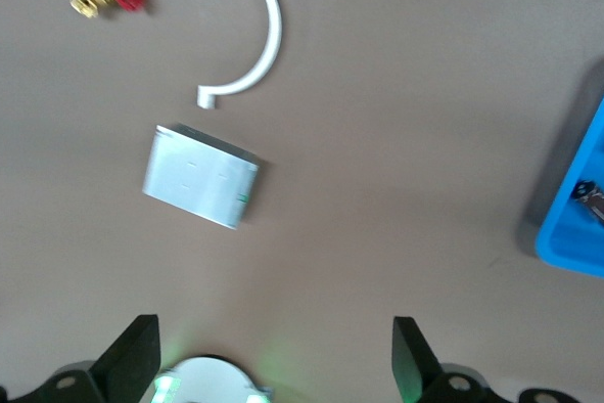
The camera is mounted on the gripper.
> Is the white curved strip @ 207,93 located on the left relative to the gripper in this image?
Yes.
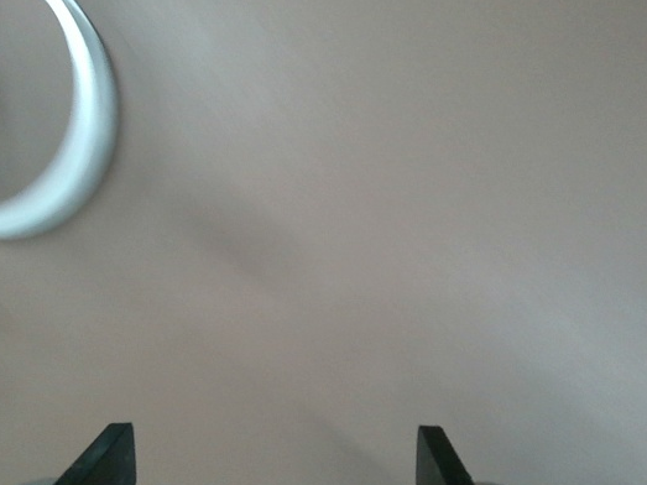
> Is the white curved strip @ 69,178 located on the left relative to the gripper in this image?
Yes.
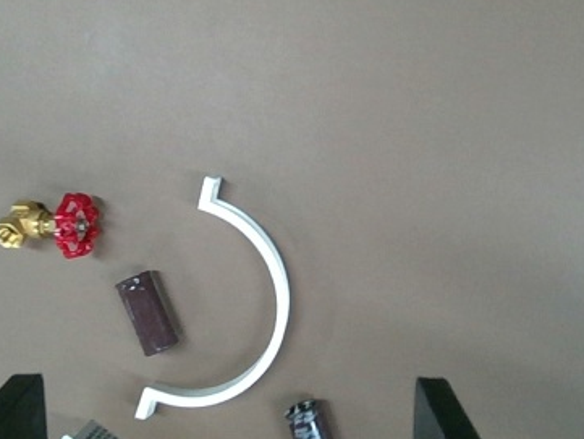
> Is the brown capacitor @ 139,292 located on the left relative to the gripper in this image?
Yes.
